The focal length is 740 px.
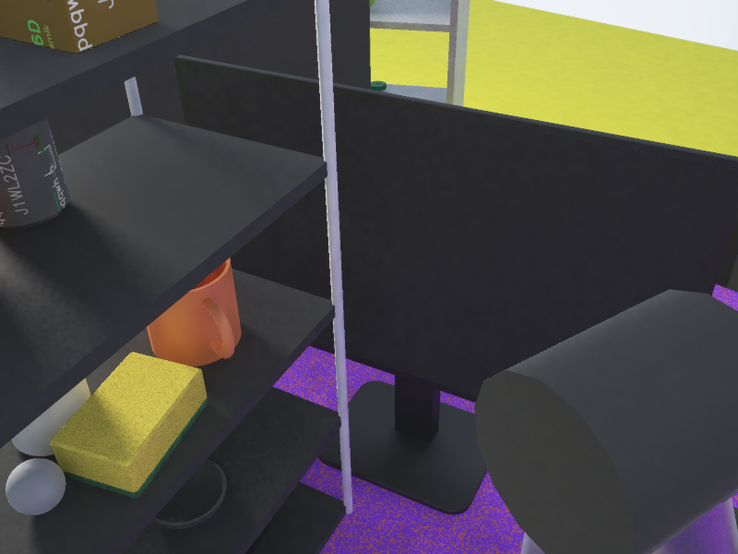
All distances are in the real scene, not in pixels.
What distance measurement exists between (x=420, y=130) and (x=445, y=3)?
3.630 ft

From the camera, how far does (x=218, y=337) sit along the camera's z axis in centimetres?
66.3

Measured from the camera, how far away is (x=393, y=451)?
3.276 feet

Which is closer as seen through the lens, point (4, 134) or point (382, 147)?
point (4, 134)

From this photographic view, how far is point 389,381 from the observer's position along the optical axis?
3.676ft

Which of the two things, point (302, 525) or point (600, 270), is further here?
point (302, 525)

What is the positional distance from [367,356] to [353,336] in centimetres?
3.3

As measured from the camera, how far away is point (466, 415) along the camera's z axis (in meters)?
1.049

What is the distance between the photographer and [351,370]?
114.1cm

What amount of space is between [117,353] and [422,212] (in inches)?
13.35

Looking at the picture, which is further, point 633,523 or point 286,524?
point 286,524

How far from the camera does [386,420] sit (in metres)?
1.043

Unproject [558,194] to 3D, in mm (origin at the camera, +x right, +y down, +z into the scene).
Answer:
(181, -79, 708)

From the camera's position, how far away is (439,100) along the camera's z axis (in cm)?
188.4

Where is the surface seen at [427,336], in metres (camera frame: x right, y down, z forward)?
(0.070, 0.071, 0.890)

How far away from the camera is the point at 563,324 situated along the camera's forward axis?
0.787 metres

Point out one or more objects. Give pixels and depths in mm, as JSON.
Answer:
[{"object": "sponge", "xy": [130, 424], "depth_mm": 561}, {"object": "ball", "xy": [35, 487], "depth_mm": 521}, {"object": "monitor", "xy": [462, 248], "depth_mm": 796}]

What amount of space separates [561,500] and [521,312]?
47.8cm
